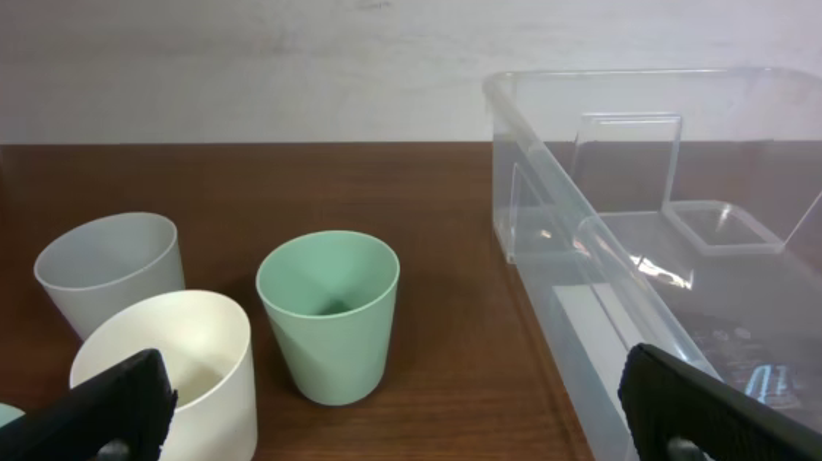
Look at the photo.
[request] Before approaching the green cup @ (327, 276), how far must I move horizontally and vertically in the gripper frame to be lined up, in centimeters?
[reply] It's 4.7 centimetres left and 10.2 centimetres down.
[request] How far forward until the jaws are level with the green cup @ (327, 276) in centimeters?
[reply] I'd say 18.2 centimetres.
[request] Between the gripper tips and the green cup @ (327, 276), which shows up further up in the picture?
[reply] The green cup @ (327, 276) is further up in the picture.
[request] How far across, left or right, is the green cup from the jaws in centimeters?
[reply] Best guess: 4.7 centimetres left.
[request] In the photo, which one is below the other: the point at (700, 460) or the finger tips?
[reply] The point at (700, 460) appears below the finger tips in the photo.
